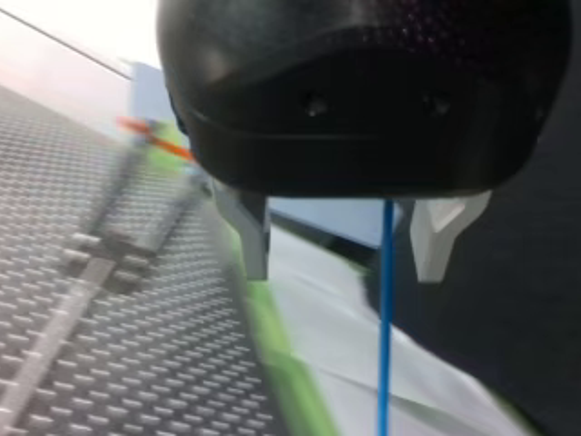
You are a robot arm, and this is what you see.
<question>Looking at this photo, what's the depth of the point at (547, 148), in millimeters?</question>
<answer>789 mm</answer>
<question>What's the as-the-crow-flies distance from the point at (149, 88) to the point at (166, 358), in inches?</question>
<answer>33.3 in</answer>
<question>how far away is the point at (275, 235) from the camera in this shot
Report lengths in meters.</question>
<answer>0.872 m</answer>
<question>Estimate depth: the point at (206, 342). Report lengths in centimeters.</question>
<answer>43.2 cm</answer>
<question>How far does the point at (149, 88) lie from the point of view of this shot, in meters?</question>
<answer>1.121 m</answer>
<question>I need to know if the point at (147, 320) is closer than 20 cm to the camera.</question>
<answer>Nope</answer>
